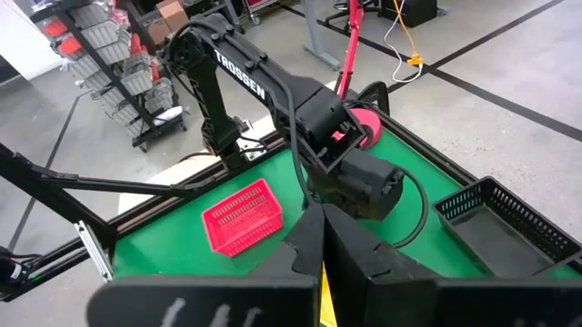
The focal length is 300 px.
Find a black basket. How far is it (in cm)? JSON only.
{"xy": [518, 245], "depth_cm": 42.7}
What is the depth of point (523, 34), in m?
2.039
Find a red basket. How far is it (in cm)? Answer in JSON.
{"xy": [241, 219], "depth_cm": 62.8}
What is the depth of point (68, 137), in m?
3.379
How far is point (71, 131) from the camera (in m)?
3.490
